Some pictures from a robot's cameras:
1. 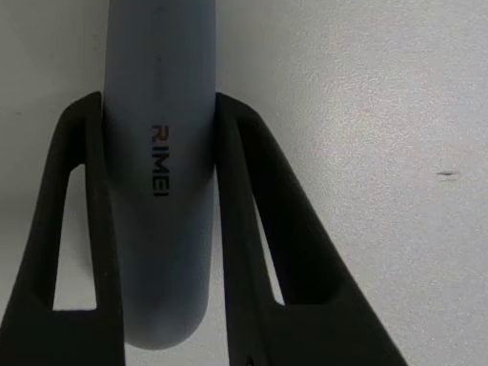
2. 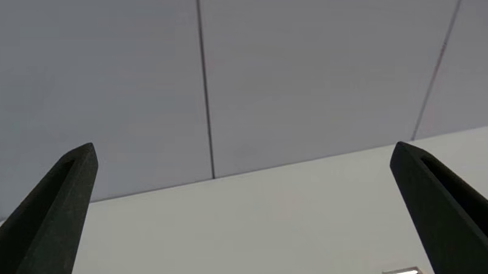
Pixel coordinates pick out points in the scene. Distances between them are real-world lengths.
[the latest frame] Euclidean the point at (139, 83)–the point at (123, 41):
6 cm
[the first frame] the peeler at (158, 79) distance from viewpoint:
11 cm
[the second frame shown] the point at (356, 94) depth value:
69 cm
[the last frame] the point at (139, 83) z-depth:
57 cm
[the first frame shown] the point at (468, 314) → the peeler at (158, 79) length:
10 cm
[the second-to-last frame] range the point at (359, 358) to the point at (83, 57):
8 cm
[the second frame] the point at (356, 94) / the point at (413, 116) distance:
14 cm
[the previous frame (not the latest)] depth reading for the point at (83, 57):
12 cm
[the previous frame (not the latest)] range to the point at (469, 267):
16 cm
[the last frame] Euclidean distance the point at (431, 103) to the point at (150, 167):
52 cm
